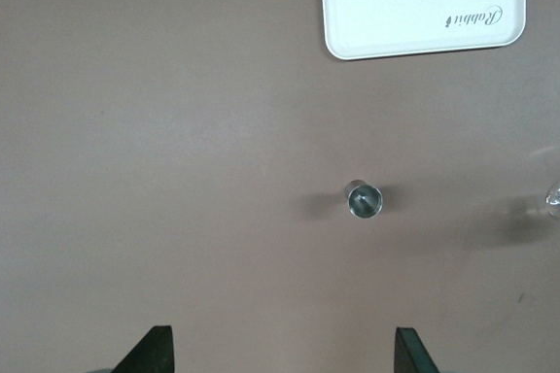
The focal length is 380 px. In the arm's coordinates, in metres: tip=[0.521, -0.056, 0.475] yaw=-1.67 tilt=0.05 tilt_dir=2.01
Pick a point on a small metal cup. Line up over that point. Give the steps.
Small metal cup: pixel (364, 196)
Going straight down, the gripper lands at: (314, 211)
Offset right in the image: about 0.072 m
Offset up in the image: about 0.034 m
Image right, in the arm's axes = (cos(yaw), sin(yaw)) = (cos(-1.67), sin(-1.67)) = (-0.099, -0.995)
Image up, in the arm's axes = (-sin(yaw), cos(yaw)) = (0.995, -0.099)
Move = offset right * image right + offset up * image up = 0.072 * (-0.099, -0.995) + 0.034 * (0.995, -0.099) = (0.027, -0.075) m
Goal = tip + move = (0.521, -0.056) + (0.027, -0.075) = (0.548, -0.131) m
Length of the move = sqrt(0.027^2 + (-0.075)^2) = 0.080 m
Lined up already (within 0.02 m)? 0.080 >= 0.02, so no
